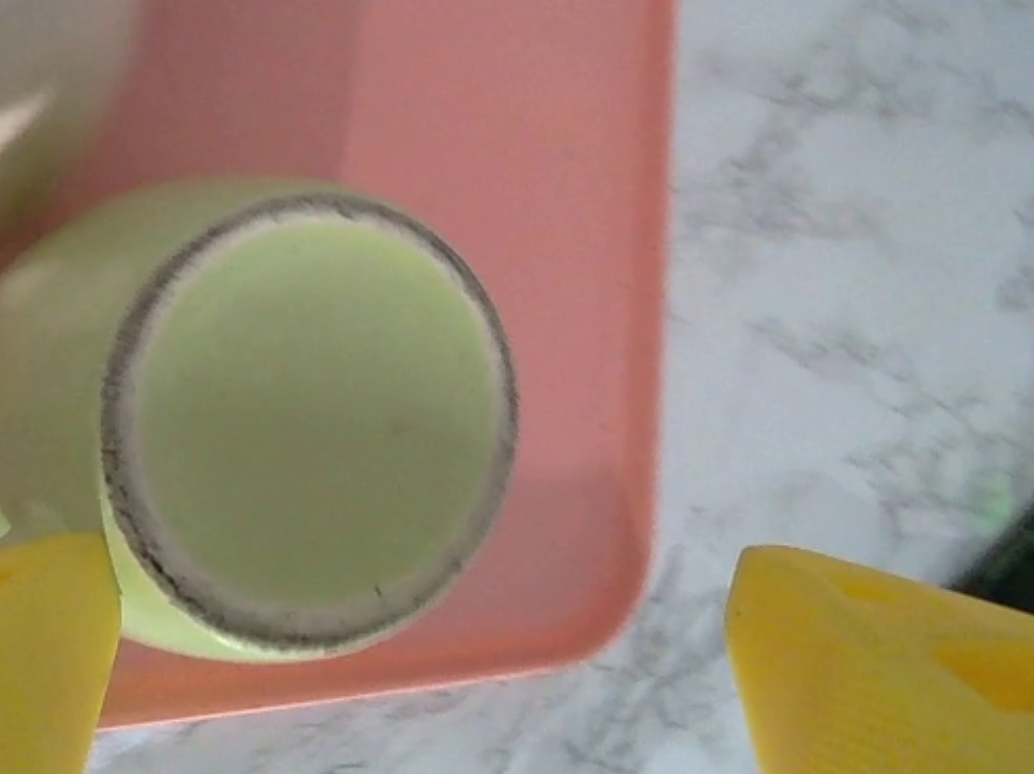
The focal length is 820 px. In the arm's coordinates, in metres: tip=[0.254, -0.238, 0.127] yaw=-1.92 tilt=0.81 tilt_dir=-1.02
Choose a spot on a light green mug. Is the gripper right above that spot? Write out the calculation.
Light green mug: pixel (305, 418)
Where the gripper would land: (163, 488)
Gap right in the image ≈ -0.011 m, after correcting for the viewing angle (in raw pixels, the point is right of the landing spot)
Gap up in the image ≈ 0.018 m
Image right, in the arm's axes = (cos(yaw), sin(yaw)) = (cos(-1.92), sin(-1.92)) = (-0.342, -0.940)
Image up, in the arm's axes = (-sin(yaw), cos(yaw)) = (0.940, -0.342)
Move = gap right × image right + gap up × image up = -0.011 × (-0.342, -0.940) + 0.018 × (0.940, -0.342) = (0.021, 0.004) m
Goal = tip + move = (0.254, -0.238) + (0.021, 0.004) = (0.275, -0.234) m
Length of the move = √(0.021² + 0.004²) = 0.021 m
Lined up (within 0.02 m)? 0.021 ≥ 0.02, so no
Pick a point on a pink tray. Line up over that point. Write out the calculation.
Pink tray: pixel (546, 145)
Where the gripper would land: (163, 488)
Gap right in the image ≈ 0.114 m
Gap up in the image ≈ 0.100 m
Image right, in the arm's axes = (cos(yaw), sin(yaw)) = (cos(-1.92), sin(-1.92)) = (-0.342, -0.940)
Image up, in the arm's axes = (-sin(yaw), cos(yaw)) = (0.940, -0.342)
Move = gap right × image right + gap up × image up = 0.114 × (-0.342, -0.940) + 0.100 × (0.940, -0.342) = (0.055, -0.141) m
Goal = tip + move = (0.254, -0.238) + (0.055, -0.141) = (0.309, -0.379) m
Length of the move = √(0.055² + (-0.141)²) = 0.151 m
Lined up to begin with (within 0.02 m)? 0.151 ≥ 0.02, so no
